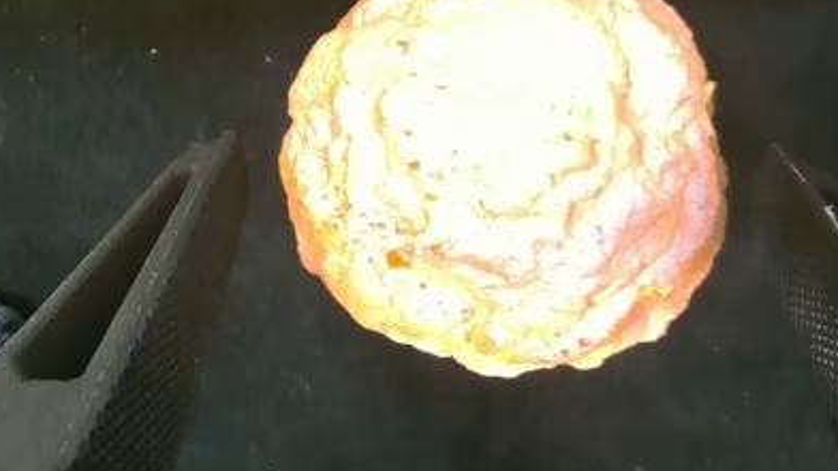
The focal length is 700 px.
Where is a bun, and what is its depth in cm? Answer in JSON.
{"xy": [501, 157], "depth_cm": 9.2}
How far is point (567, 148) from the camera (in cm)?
9.2
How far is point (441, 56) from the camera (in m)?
0.094
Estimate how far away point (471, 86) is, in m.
0.093
